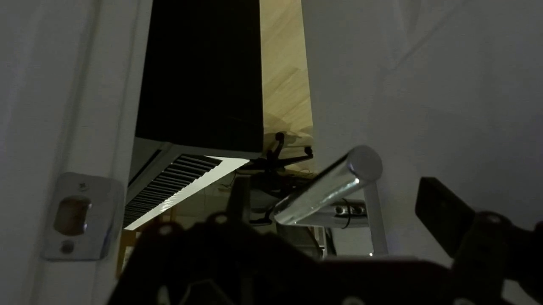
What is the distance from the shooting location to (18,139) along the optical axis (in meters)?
0.20

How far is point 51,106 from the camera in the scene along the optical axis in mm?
216

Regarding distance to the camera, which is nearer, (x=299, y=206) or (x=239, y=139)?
(x=299, y=206)

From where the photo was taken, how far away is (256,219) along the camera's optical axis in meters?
2.92

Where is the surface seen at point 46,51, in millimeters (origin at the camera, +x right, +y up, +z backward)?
(-165, 74, -226)

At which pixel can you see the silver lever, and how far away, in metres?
(326, 187), 0.166 metres

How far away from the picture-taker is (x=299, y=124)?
2.40 meters

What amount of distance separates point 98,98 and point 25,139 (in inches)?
2.27

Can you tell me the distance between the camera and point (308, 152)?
2.85 m

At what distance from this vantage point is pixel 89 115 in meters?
0.23

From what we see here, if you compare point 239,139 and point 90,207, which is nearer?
point 90,207

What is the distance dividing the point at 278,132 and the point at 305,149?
406 millimetres

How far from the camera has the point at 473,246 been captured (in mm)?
92

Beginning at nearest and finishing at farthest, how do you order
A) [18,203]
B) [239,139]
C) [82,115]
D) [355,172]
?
[355,172], [18,203], [82,115], [239,139]

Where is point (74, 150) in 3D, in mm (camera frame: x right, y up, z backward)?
(-140, 3, -218)

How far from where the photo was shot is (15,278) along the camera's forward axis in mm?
179

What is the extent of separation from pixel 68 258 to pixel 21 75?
0.421ft

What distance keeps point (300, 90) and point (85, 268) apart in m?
1.81

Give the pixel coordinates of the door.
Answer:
[449, 89]
